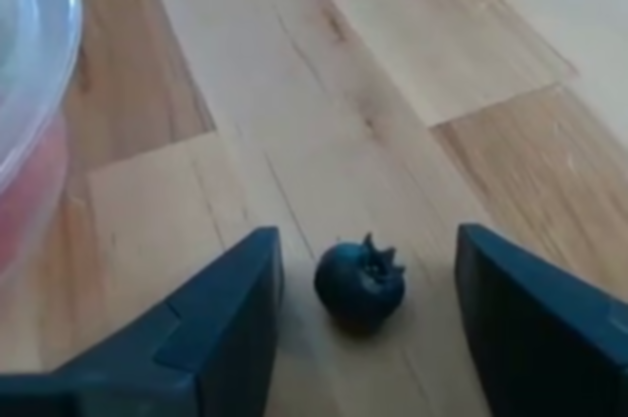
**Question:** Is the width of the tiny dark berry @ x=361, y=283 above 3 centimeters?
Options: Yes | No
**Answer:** No

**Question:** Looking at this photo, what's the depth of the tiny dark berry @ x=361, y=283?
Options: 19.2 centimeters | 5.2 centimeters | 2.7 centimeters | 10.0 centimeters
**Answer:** 10.0 centimeters

